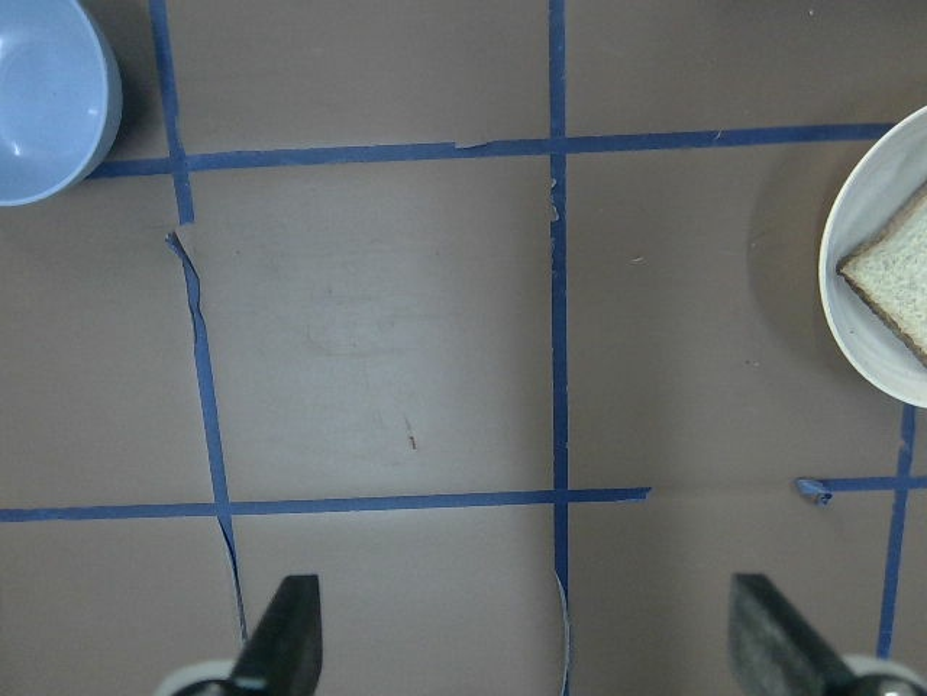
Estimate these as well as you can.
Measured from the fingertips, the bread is 0.375 meters away.
